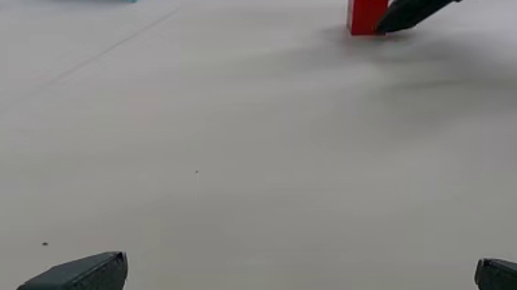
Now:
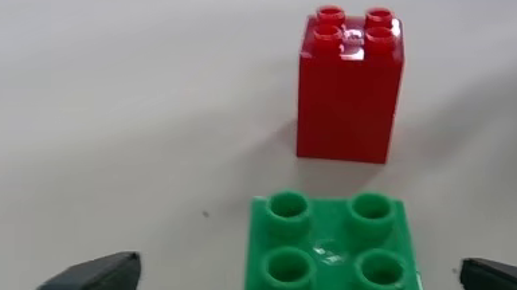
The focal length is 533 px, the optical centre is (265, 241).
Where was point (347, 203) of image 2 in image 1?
moved
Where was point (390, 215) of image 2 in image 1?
moved
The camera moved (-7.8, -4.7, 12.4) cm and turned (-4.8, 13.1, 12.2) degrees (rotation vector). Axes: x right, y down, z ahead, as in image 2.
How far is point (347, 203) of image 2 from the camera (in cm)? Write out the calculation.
In image 1: it moved, so can't triangulate
Depth ≈ 10.3 cm
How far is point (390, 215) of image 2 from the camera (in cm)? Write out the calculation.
In image 1: it moved, so can't triangulate
Depth ≈ 10.0 cm
